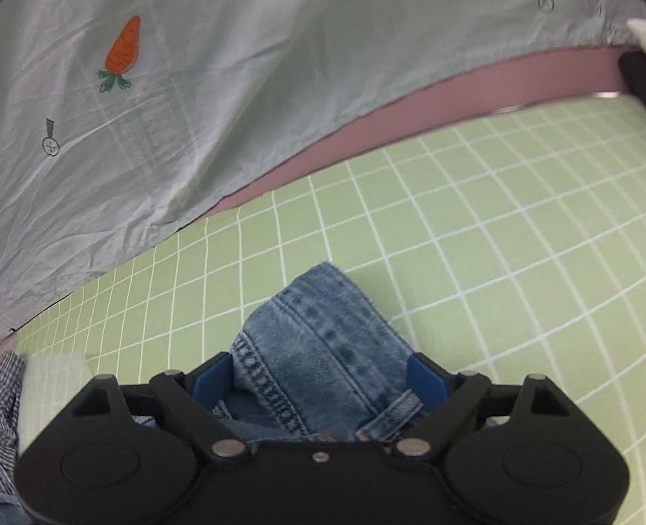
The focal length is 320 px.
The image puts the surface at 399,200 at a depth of 258 mm.
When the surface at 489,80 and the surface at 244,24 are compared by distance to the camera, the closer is the surface at 244,24.
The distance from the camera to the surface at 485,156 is 260 mm.
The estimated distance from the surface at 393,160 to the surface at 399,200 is 57 mm.
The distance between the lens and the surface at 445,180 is 256 mm.
